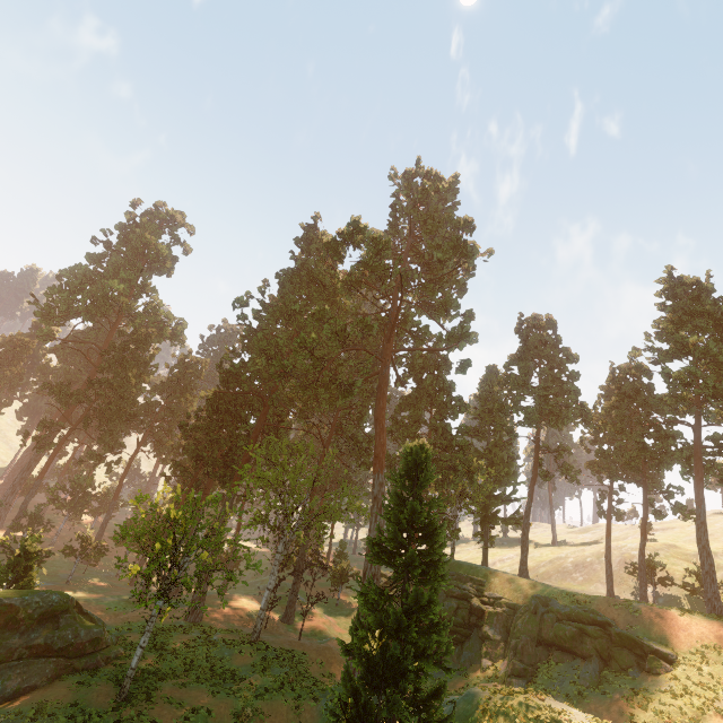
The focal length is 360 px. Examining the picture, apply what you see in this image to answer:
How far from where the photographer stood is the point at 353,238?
3391 centimetres

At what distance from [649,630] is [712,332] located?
80.7ft

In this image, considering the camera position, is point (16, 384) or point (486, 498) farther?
point (16, 384)

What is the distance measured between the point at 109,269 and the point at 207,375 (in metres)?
24.0

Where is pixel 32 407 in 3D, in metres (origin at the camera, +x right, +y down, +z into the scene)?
(-64.22, 8.92, 70.50)

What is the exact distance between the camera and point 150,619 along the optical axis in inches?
757

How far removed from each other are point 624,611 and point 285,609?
96.4ft

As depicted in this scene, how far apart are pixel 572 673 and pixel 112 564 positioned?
53.1 metres

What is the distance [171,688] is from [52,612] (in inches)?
308

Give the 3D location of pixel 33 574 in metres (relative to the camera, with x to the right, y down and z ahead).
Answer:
(-21.56, 13.99, 23.75)

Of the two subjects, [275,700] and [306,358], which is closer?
[275,700]

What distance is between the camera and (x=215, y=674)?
23656 millimetres

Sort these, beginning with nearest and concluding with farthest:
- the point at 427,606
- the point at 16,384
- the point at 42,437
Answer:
the point at 427,606
the point at 42,437
the point at 16,384

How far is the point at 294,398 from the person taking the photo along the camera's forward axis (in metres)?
43.2

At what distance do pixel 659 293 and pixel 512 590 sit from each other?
3287 cm

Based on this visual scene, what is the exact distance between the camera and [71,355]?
2462 inches

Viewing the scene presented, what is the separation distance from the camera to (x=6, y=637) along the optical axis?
732 inches

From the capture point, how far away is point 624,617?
25688 millimetres

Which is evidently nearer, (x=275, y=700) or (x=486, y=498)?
(x=275, y=700)

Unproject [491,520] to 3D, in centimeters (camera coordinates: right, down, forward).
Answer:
(1752, 2131, 4853)

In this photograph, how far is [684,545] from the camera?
49.5 meters

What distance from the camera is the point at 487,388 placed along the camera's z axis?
190 feet

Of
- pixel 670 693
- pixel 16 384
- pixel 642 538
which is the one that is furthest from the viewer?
pixel 16 384
